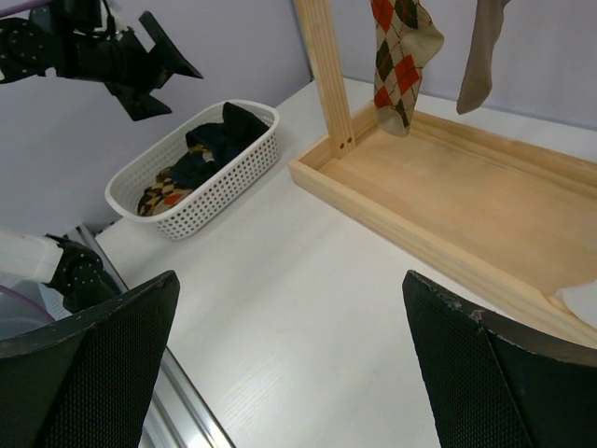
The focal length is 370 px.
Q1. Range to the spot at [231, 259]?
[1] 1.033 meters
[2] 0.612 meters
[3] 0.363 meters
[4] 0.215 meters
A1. 2

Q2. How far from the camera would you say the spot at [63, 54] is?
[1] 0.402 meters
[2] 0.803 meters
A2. 1

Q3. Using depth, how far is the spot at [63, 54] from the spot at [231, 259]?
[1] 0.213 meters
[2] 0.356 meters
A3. 2

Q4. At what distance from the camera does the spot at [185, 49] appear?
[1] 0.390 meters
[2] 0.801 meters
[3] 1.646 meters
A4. 2

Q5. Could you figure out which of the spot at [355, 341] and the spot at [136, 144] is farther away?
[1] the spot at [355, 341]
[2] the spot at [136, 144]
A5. 2

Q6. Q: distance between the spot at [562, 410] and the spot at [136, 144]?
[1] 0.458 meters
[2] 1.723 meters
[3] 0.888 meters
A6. 3

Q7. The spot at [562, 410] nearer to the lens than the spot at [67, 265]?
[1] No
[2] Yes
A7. 2

